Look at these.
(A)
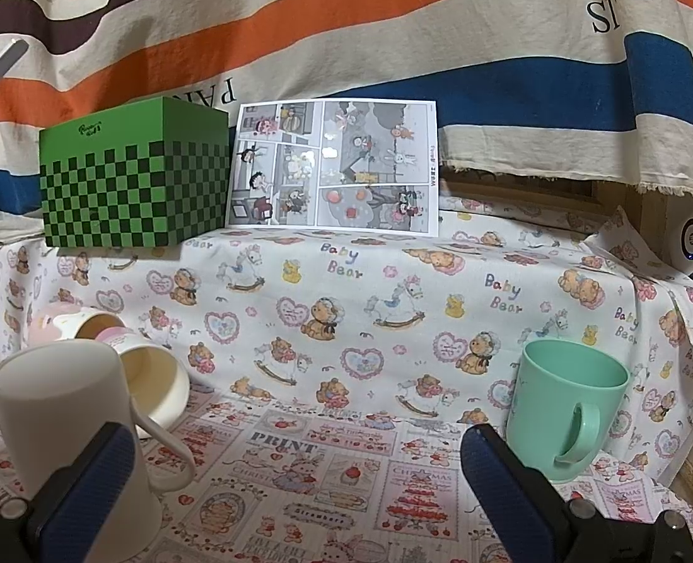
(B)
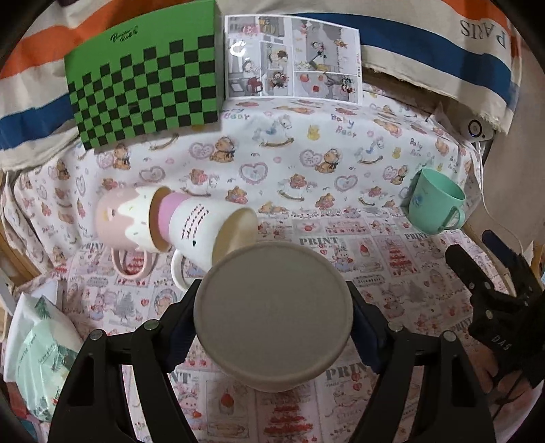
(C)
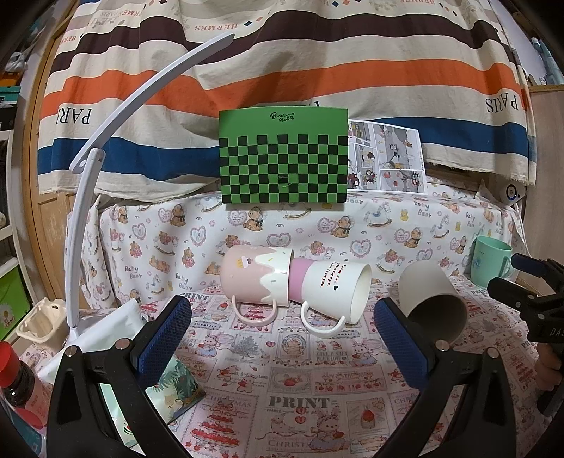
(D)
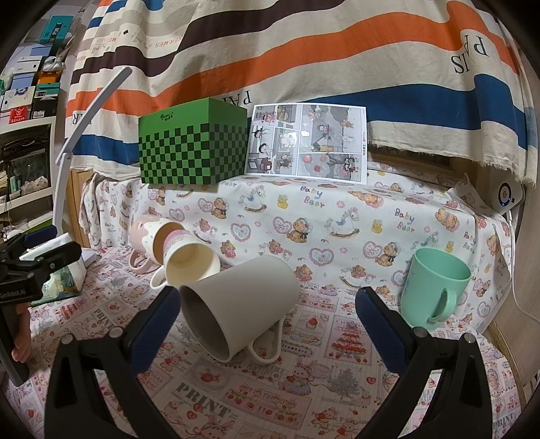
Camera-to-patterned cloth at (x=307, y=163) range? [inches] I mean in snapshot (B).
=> 10.0 in
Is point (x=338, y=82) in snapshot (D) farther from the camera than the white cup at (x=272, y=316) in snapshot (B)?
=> yes
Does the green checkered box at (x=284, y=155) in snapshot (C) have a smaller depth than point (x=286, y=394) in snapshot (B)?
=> no
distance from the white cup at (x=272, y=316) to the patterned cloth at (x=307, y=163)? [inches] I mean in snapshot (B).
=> 8.4 in
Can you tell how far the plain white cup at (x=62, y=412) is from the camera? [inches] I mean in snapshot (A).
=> 4.9 in
